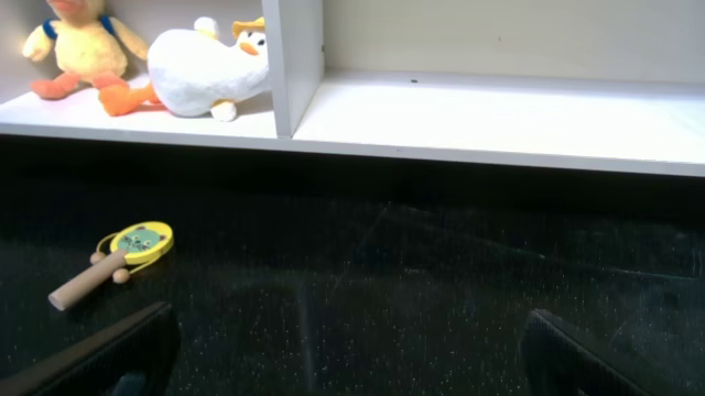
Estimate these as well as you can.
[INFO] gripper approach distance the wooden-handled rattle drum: 0.164 metres
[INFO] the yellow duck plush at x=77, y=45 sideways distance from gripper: 0.292 metres to the left
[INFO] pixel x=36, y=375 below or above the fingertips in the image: below
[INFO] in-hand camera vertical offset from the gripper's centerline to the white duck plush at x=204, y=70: 0.027 metres up
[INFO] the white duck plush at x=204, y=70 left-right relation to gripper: left
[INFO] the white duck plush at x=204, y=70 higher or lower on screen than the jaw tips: higher
